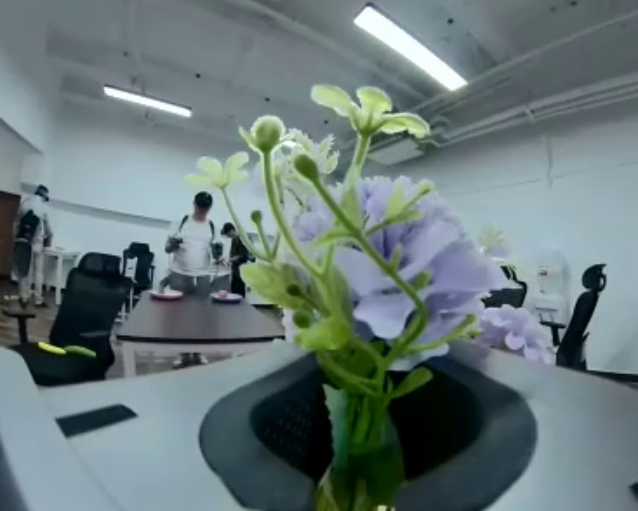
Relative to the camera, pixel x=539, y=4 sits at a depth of 1.35 metres.
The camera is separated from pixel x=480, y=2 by 1.61 metres.
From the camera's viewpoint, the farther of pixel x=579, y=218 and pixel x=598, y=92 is pixel x=579, y=218.
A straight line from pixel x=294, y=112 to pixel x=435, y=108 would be 2.41 metres long.
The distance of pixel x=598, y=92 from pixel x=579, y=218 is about 1.38 metres.
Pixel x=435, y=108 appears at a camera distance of 3.15 metres.
